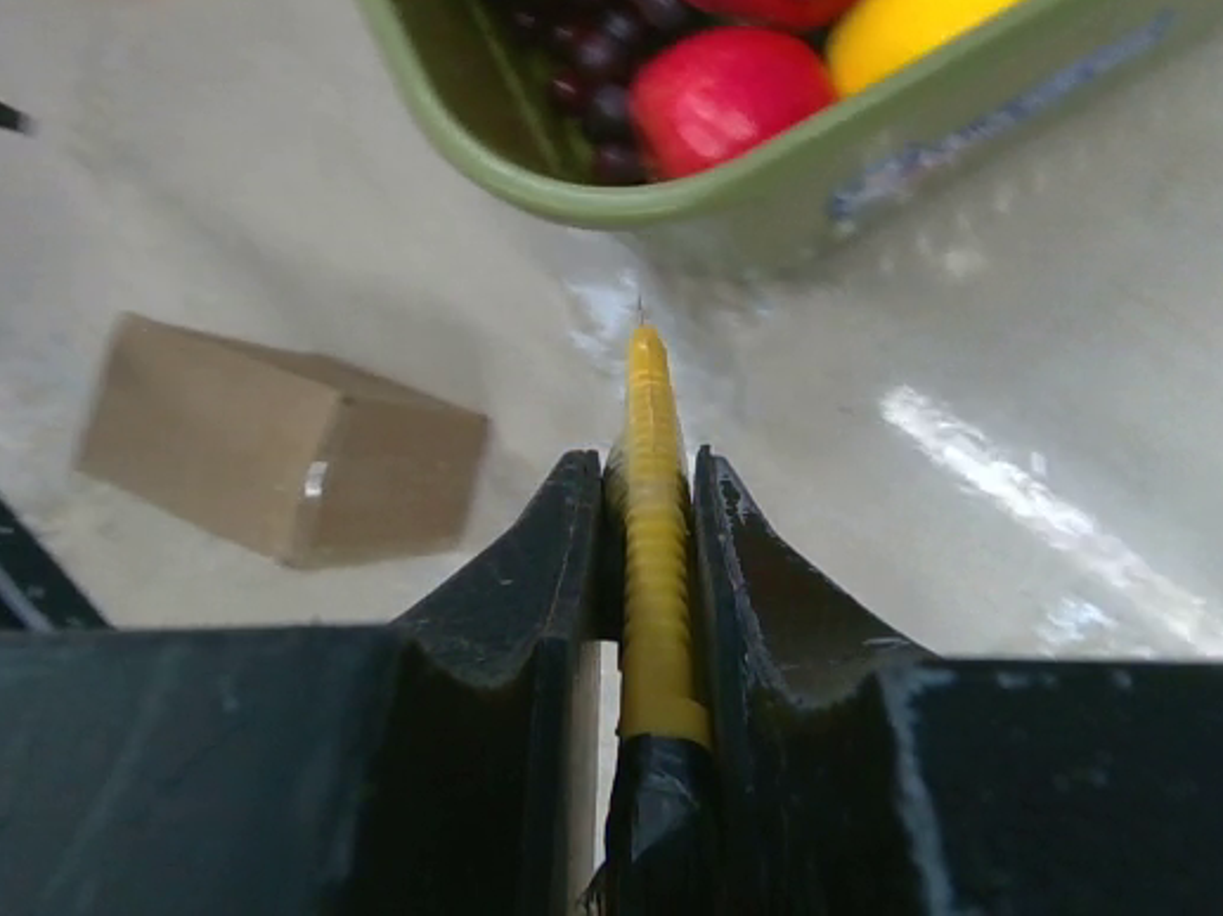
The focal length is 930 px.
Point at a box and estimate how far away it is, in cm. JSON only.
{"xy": [299, 455], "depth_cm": 30.8}
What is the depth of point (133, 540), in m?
0.46
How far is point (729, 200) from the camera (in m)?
0.23
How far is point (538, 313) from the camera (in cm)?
41.7
